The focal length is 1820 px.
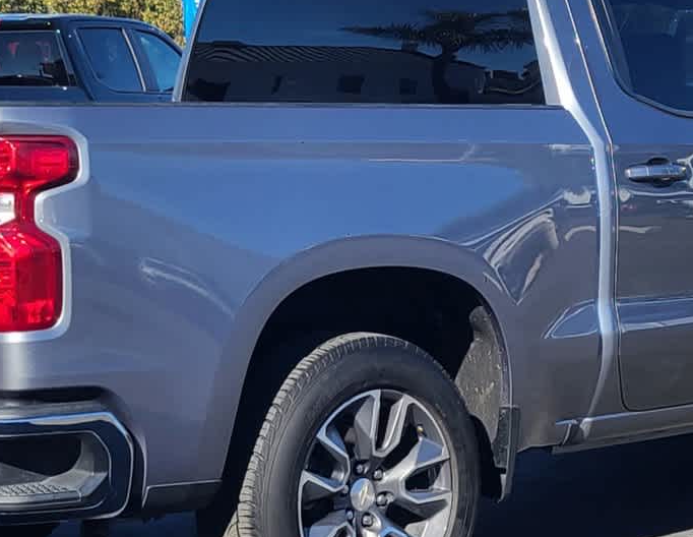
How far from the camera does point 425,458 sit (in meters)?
5.16

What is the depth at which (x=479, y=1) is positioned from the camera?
18.8ft

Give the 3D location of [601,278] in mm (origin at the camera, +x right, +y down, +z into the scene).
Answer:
(759, 29, 5420)

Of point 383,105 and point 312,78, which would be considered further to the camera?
point 312,78

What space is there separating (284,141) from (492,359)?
102 cm

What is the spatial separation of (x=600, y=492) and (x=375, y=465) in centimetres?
222

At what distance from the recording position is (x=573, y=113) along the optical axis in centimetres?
543

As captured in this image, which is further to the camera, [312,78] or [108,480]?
[312,78]

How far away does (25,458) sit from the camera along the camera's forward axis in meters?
4.40

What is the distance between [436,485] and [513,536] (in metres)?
1.30

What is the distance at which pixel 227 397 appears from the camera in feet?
15.3

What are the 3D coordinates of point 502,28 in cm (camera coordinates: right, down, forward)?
(49, -75, 566)

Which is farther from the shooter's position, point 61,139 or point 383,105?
point 383,105

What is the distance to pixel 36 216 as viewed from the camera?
14.2 ft

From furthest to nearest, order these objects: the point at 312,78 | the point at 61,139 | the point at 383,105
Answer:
the point at 312,78, the point at 383,105, the point at 61,139

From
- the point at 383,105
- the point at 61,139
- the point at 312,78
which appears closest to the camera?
the point at 61,139

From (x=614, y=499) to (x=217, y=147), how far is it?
114 inches

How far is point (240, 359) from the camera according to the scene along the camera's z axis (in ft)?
15.4

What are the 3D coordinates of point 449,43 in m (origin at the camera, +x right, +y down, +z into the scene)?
(0.33, -0.72, 5.78)

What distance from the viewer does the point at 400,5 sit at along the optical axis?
233 inches

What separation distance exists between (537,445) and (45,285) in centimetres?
174

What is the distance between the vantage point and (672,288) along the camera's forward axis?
5606 mm

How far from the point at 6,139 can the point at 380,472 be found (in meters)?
1.46
